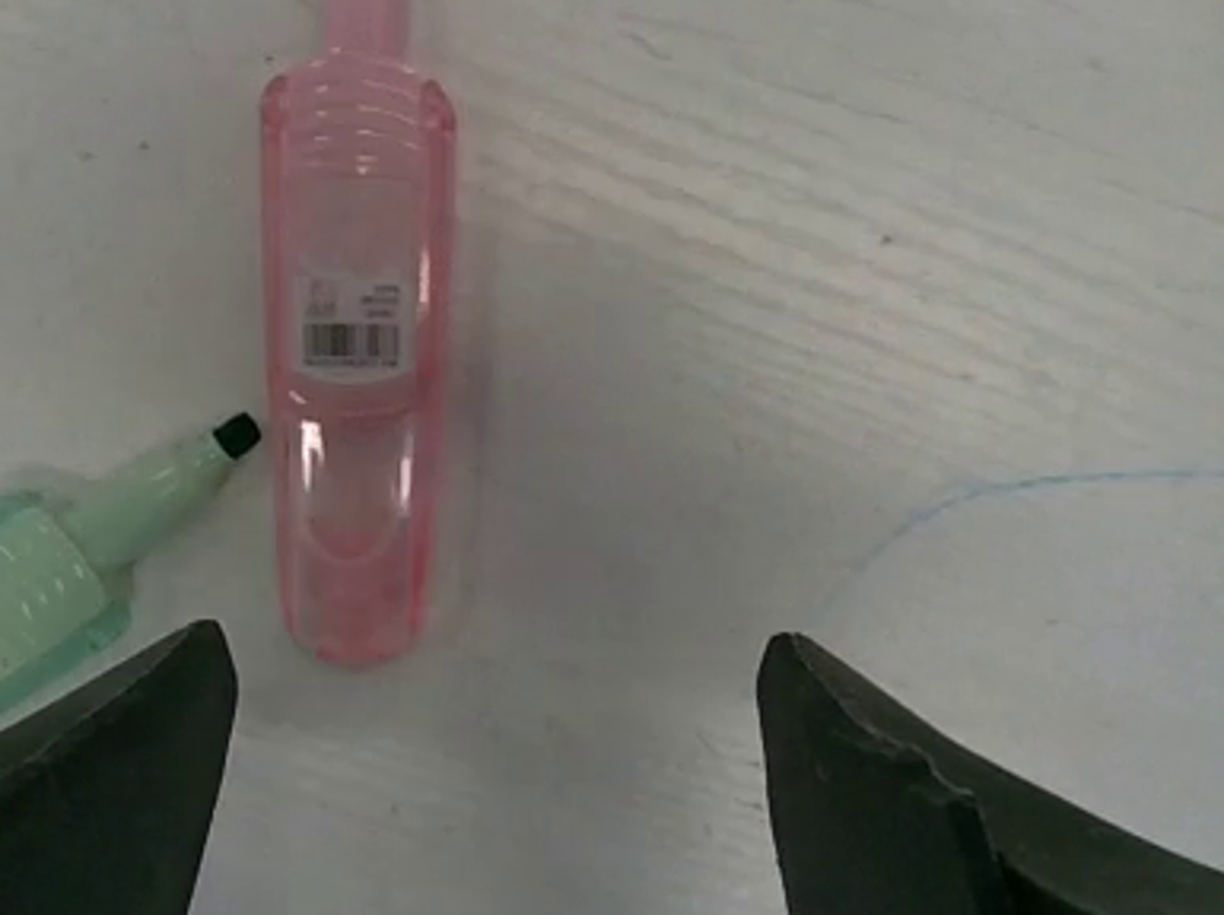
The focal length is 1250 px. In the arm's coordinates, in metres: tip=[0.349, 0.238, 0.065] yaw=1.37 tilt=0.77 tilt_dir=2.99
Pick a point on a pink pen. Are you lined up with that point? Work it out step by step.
Pink pen: at (357, 125)
Spot straight below the gripper: (516, 599)
Gap right in the picture ≈ -0.021 m
Gap up in the picture ≈ 0.068 m
Picture right, in the arm's axes = (cos(yaw), sin(yaw)) = (cos(1.37), sin(1.37)) = (0.199, 0.980)
Picture up, in the arm's axes = (-sin(yaw), cos(yaw)) = (-0.980, 0.199)
Move = gap right · picture right + gap up · picture up = -0.021 · (0.199, 0.980) + 0.068 · (-0.980, 0.199) = (-0.071, -0.007) m
Target = tip + move = (0.349, 0.238) + (-0.071, -0.007) = (0.278, 0.231) m
Length of the move = √((-0.071)² + (-0.007)²) = 0.071 m
Lined up (within 0.02 m)? 0.071 ≥ 0.02, so no
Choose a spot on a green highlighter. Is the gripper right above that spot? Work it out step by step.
Green highlighter: at (23, 592)
Spot straight below the gripper: (516, 599)
Gap right in the picture ≈ -0.072 m
Gap up in the picture ≈ 0.003 m
Picture right, in the arm's axes = (cos(yaw), sin(yaw)) = (cos(1.37), sin(1.37)) = (0.199, 0.980)
Picture up, in the arm's axes = (-sin(yaw), cos(yaw)) = (-0.980, 0.199)
Move = gap right · picture right + gap up · picture up = -0.072 · (0.199, 0.980) + 0.003 · (-0.980, 0.199) = (-0.017, -0.070) m
Target = tip + move = (0.349, 0.238) + (-0.017, -0.070) = (0.332, 0.168) m
Length of the move = √((-0.017)² + (-0.070)²) = 0.072 m
Lined up (within 0.02 m)? 0.072 ≥ 0.02, so no
